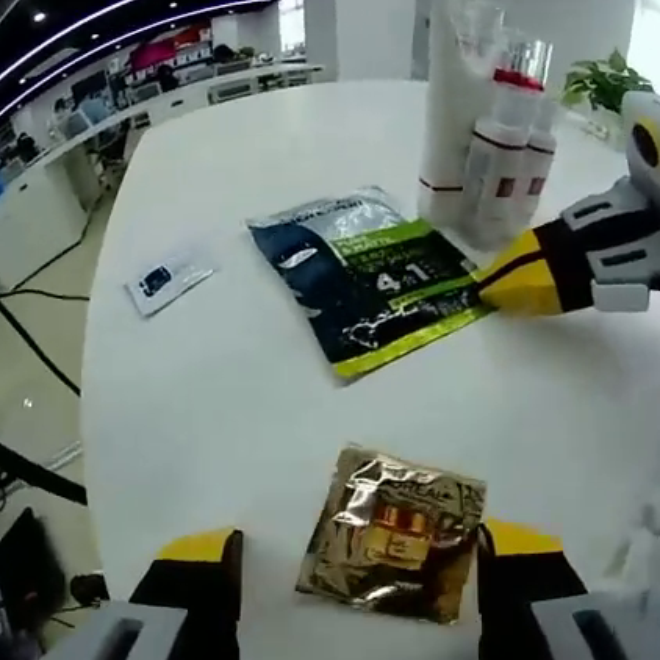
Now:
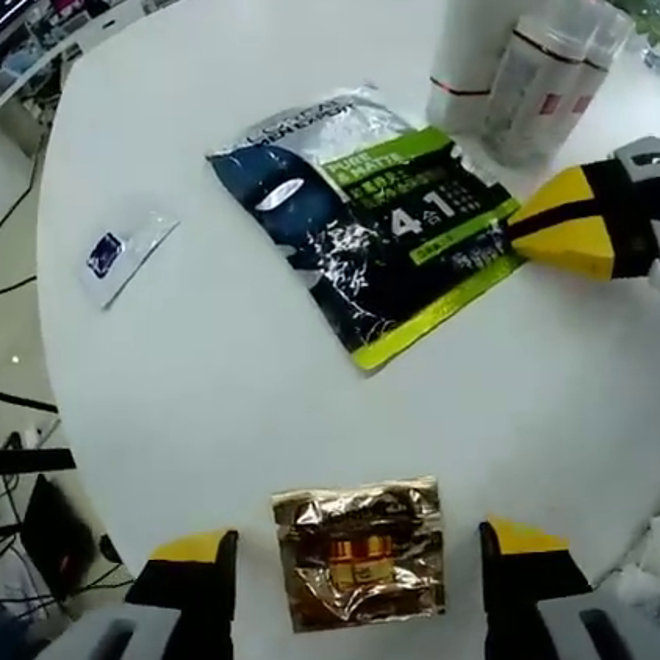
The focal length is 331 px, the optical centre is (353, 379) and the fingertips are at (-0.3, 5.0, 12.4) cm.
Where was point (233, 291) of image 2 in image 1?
[252, 318]
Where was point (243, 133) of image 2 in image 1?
[277, 214]
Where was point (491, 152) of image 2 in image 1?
[466, 238]
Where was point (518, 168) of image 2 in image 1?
[489, 250]
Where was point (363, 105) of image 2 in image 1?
[370, 202]
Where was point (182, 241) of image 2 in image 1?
[219, 282]
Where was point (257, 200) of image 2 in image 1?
[281, 260]
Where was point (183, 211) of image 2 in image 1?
[223, 261]
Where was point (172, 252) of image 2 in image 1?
[210, 289]
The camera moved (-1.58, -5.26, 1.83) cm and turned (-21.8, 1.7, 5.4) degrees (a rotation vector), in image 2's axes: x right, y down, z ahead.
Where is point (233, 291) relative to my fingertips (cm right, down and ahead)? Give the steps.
In image 1: (252, 318)
Lens distortion: small
Corrected for the turn = (252, 318) rotated by (21.8, -1.7, -5.4) degrees = (211, 182)
Parallax in y = 182 − 291 = -109 px
Pixels from centre = 182 − 379 = -197 px
Depth = (focal length × move down − pixels from centre × move ahead) / parallax = (331 × (-5.26) − (-197) × 1.83) / (-109) = (-1741.06 − (-360.51)) / (-109) = -1380.55 / (-109) = 12.7 cm
Right of the camera ≈ -4.9 cm
Down from the camera ≈ -3.6 cm
Offset = (right, down, depth) − fingertips = (-4.9, -3.6, 12.7) − (-0.3, 5.0, 12.4) = (-4.6, -8.6, 0.3) cm
Between the fingers? no
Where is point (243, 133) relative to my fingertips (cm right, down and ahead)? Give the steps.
In image 1: (277, 214)
Lens distortion: too large to triangulate
Estimated depth ≈ 14.4 cm
Right of the camera ≈ -6.4 cm
Down from the camera ≈ -14.2 cm
Offset = (right, down, depth) − fingertips = (-6.4, -14.2, 14.4) − (-0.3, 5.0, 12.4) = (-6.1, -19.2, 2.0) cm
Between the fingers? no
